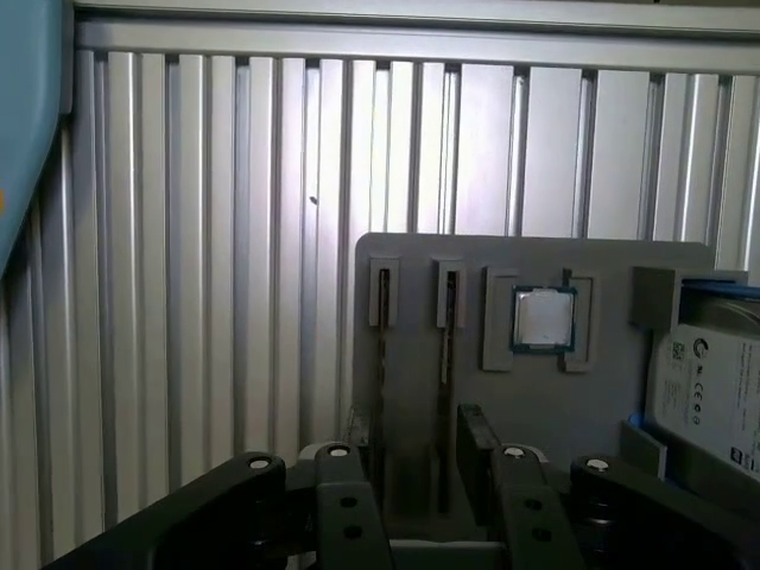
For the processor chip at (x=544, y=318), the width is 34 mm.
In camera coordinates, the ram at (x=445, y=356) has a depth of 265 mm.
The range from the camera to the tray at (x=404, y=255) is 266 mm.
